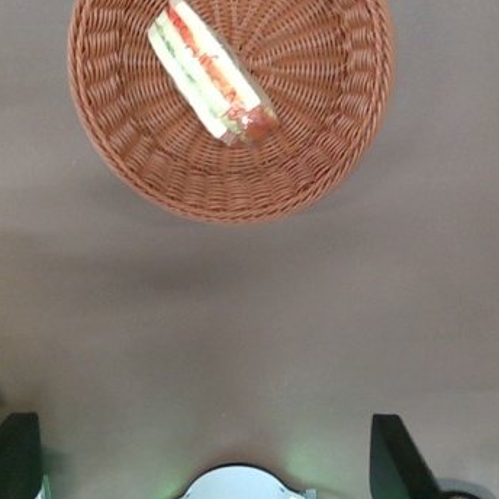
Input: how much further does the gripper need to advance to be level with the sandwich at 209,73
In inches, please. Round it. Format: JSON
Output: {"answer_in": 13}
